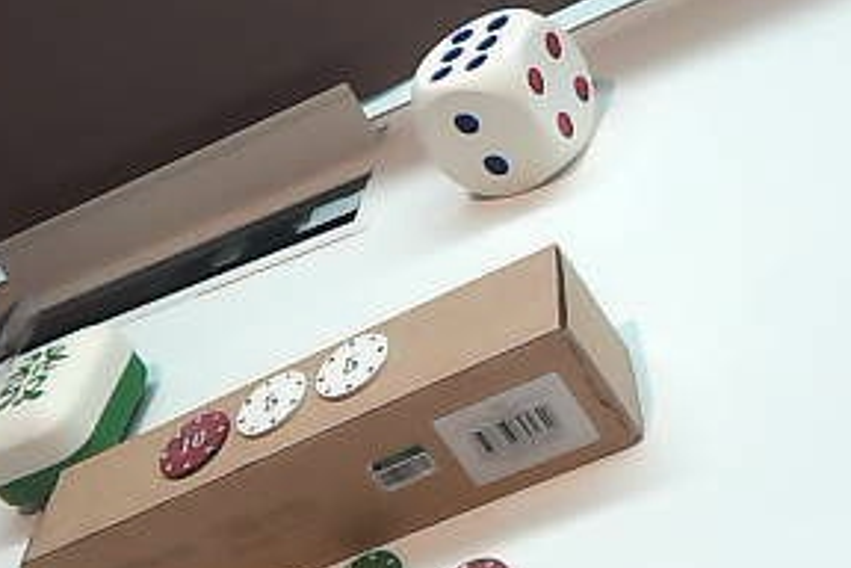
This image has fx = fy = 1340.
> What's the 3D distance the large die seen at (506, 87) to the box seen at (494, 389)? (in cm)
About 23.2 centimetres apart.
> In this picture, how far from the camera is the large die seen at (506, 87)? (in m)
It's roughly 0.743 metres from the lens.
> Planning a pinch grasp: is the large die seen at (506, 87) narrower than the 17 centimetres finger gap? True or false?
True
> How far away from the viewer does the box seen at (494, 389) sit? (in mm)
Roughly 556 millimetres.
